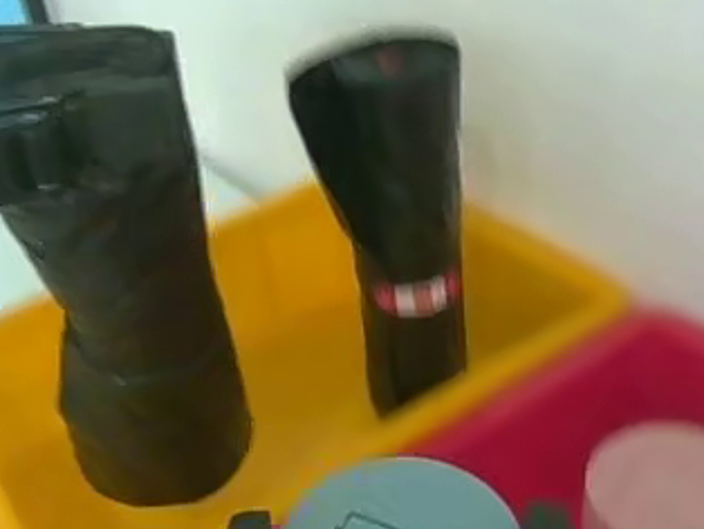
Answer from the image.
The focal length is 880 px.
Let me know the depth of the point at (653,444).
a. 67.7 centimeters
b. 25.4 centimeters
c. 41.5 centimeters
b
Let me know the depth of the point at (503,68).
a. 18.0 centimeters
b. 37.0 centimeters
b
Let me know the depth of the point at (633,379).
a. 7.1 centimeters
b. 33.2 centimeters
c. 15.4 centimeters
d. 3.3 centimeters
b
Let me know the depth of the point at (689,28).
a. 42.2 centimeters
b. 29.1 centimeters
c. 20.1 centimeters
b
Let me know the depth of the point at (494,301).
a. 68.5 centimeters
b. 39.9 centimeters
b
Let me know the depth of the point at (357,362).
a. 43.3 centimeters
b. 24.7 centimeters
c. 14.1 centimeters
a
